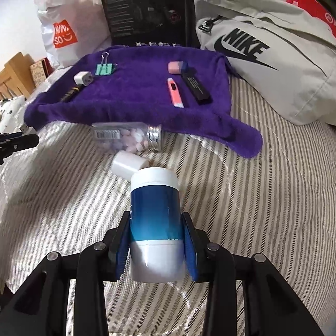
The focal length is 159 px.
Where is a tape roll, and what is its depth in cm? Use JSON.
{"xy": [129, 163], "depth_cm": 15.3}
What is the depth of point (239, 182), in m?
0.159
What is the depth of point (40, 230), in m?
0.158
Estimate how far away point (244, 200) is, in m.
0.150
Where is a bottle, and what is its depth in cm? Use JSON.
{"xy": [156, 220], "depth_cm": 9.2}
